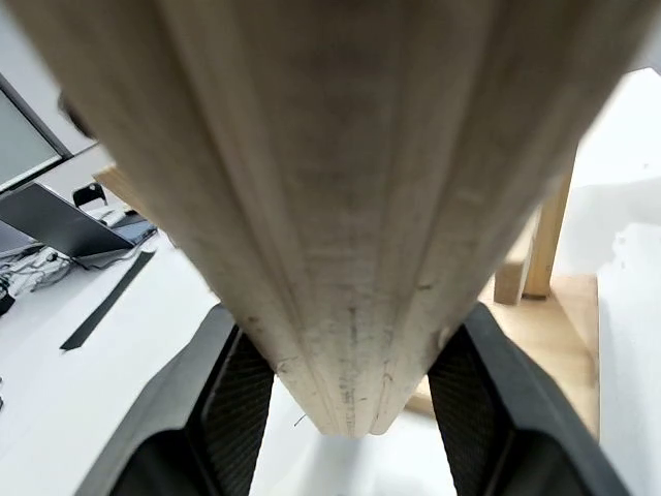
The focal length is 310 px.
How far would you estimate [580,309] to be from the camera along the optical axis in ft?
0.789

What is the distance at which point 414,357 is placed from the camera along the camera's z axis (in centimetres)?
7.4

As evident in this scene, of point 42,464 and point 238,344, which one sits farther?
point 42,464

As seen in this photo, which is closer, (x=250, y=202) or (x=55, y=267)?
(x=250, y=202)

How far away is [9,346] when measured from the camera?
650 mm

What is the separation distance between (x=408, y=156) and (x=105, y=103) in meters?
0.035

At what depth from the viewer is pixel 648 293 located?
24.5 centimetres

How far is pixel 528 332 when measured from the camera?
237mm

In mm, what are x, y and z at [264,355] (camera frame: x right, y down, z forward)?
(-18, 21, 75)

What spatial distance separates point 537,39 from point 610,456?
0.243m

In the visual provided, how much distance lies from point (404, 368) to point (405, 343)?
0.043 ft

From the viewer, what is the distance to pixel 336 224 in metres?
0.044

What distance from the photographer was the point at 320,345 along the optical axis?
68 millimetres

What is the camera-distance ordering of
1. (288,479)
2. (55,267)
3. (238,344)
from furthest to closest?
(55,267) → (288,479) → (238,344)

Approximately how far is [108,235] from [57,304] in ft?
0.634

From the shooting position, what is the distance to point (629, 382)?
8.06 inches

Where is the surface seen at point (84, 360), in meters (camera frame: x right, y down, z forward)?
(-0.406, 0.145, 0.495)
